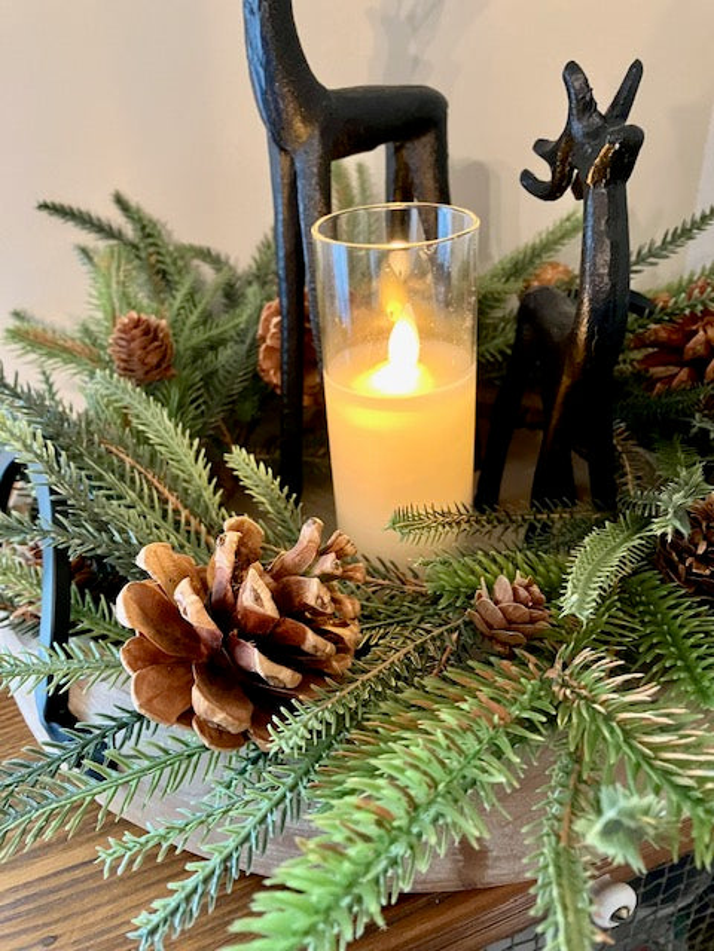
est. distance the clear glass cylinder at 396,363 to the reindeer leg at 289,314:
7.5 centimeters
true distance the large brown pinecone at 238,632 to the green pine sprig at 267,495:
10.1 centimeters
the reindeer antler at 577,131 camera range:
47.1 centimeters
distant one of the point at 682,112, the large brown pinecone at 238,632:
the point at 682,112
direct distance the reindeer antler at 577,131–the black metal reindeer figurine at 565,323:
8.0 centimeters
straight-line distance the point at 52,302 to the point at 323,121:
23.9 centimeters
